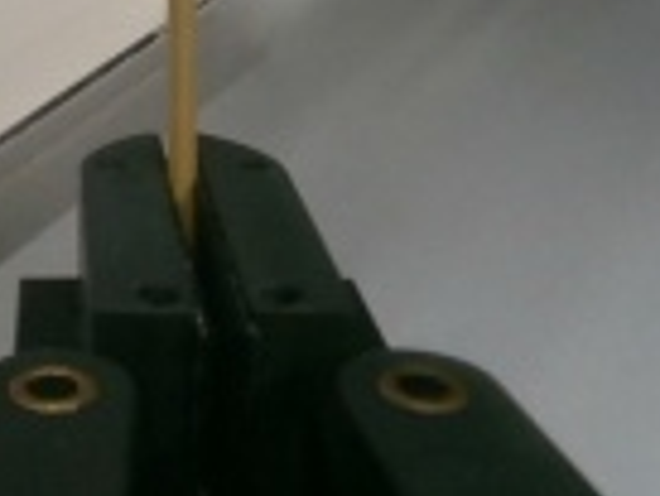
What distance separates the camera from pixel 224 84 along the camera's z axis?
188mm

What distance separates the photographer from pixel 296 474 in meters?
0.070

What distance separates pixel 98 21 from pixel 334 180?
5.2 centimetres

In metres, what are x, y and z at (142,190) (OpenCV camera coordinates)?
(-0.016, -0.005, 0.090)

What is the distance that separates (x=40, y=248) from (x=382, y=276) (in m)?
0.053

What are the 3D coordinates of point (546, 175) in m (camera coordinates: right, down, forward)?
(0.036, -0.013, 0.195)

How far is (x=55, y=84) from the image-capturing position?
0.172m

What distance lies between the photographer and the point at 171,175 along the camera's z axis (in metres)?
0.092

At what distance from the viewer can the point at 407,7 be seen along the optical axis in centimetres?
21.8

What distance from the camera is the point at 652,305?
0.182m

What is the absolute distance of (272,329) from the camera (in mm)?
69

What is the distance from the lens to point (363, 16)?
213 mm

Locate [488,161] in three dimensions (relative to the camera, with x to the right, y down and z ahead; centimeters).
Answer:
(2.6, -1.5, 19.4)

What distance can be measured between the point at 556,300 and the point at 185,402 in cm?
11.2

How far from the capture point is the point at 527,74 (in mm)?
214
